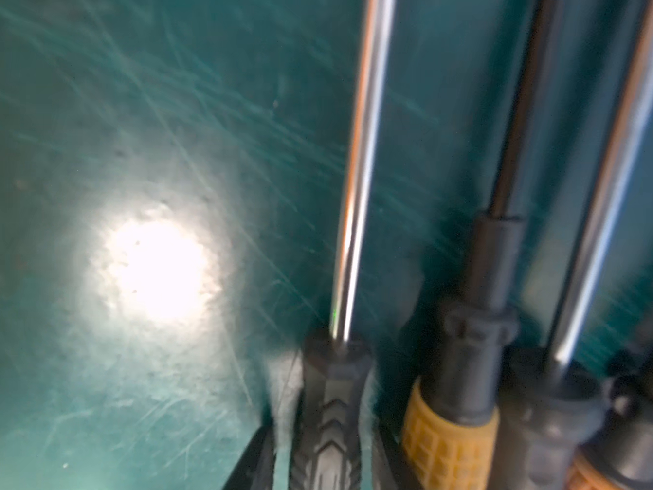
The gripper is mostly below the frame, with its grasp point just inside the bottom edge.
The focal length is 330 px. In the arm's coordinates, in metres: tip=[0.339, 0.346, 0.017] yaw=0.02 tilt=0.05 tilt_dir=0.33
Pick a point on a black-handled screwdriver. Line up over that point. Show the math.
Black-handled screwdriver: pixel (327, 419)
Where the gripper would land: (315, 461)
Offset right in the image ≈ 0.002 m
Offset up in the image ≈ 0.027 m
Image right, in the arm's axes = (cos(yaw), sin(yaw)) = (cos(0.02), sin(0.02)) = (1.000, 0.020)
Image up, in the arm's axes = (-sin(yaw), cos(yaw)) = (-0.020, 1.000)
Move = offset right · image right + offset up · image up = 0.002 · (1.000, 0.020) + 0.027 · (-0.020, 1.000) = (0.001, 0.027) m
Target = tip + move = (0.339, 0.346) + (0.001, 0.027) = (0.340, 0.373) m
Distance to move = √(0.001² + 0.027²) = 0.027 m
Already lined up (within 0.02 m)? 0.027 ≥ 0.02, so no
